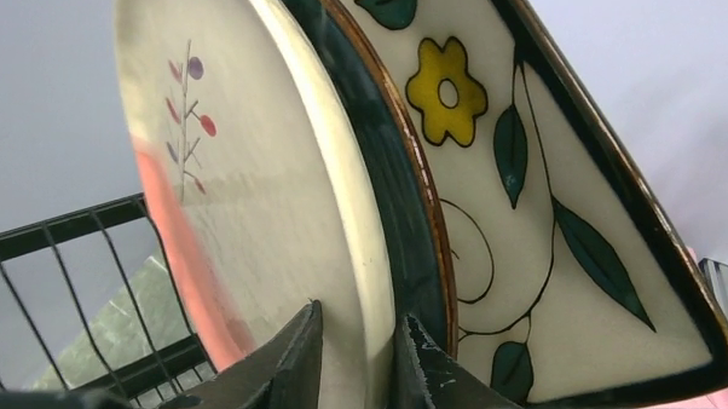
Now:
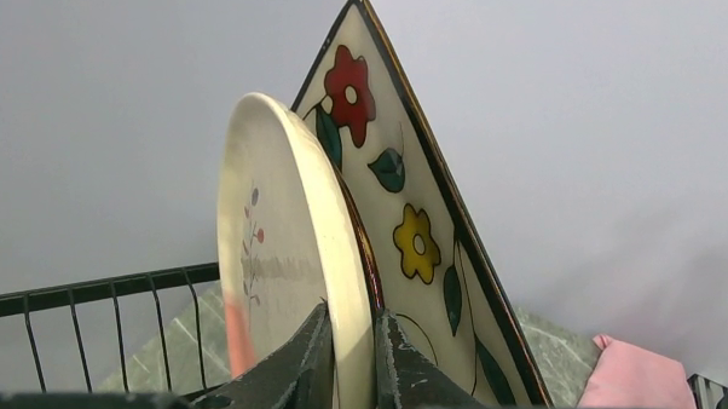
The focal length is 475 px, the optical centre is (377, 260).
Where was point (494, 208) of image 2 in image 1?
hidden
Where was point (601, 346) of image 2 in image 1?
hidden
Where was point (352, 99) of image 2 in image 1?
out of view
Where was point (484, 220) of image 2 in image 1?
hidden
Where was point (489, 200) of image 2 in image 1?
hidden
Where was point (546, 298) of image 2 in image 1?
hidden
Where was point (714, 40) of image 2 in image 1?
out of view
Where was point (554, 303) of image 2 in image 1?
hidden
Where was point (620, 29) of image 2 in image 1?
out of view
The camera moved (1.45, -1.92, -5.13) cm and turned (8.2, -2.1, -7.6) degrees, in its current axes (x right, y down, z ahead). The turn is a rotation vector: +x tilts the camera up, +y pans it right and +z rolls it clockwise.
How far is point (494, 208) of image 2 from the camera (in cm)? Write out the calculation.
In image 1: hidden, so can't triangulate
Depth ~ 73.5 cm
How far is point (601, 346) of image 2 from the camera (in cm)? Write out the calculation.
In image 1: hidden, so can't triangulate
Depth ~ 73.7 cm
